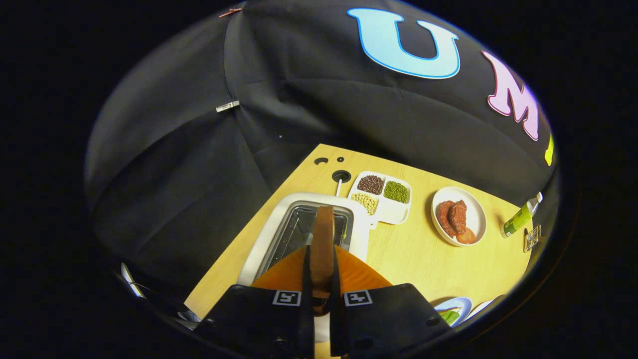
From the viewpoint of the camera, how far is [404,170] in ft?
1.58

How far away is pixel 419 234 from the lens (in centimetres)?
32.3

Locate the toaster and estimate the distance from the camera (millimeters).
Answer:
(269, 234), 174 millimeters

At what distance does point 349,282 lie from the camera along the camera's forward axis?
0.276 feet

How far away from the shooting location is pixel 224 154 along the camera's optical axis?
0.62 meters

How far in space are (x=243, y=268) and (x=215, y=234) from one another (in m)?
0.72

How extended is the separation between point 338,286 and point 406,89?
51.5cm

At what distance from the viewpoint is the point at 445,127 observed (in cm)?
36.4

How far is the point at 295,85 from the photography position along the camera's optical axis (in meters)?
0.47

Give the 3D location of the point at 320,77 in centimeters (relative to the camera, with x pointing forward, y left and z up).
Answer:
(41.5, 0.8, 40.4)

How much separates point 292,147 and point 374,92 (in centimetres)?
45.8

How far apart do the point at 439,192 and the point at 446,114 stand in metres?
0.27

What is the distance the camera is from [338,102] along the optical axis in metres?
0.47

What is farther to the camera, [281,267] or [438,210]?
[438,210]

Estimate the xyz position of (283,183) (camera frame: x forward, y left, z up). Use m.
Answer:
(0.470, 0.116, 0.010)

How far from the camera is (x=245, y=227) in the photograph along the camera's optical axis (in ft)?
1.18

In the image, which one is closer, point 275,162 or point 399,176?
point 399,176

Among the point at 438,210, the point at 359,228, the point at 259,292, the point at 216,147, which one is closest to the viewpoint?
the point at 259,292

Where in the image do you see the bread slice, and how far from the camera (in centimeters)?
[323, 240], 11.8 centimeters
